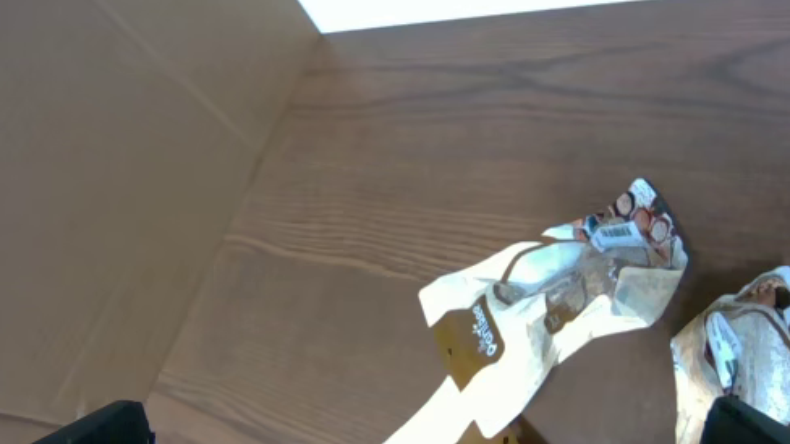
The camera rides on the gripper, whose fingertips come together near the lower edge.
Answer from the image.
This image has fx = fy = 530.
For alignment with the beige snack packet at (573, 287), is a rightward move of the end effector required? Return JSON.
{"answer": true}

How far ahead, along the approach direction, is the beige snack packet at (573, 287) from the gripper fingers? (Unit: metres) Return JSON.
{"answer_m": 0.288}

